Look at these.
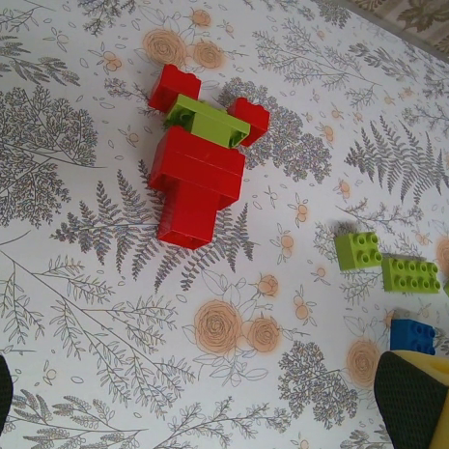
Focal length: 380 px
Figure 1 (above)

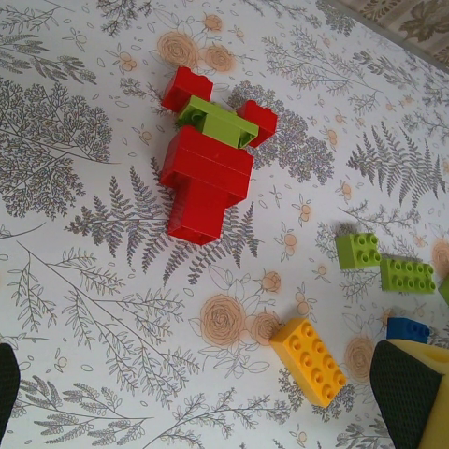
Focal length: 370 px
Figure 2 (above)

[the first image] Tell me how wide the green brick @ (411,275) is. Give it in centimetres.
3.3 cm
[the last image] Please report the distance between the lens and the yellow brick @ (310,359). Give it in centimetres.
28.6 cm
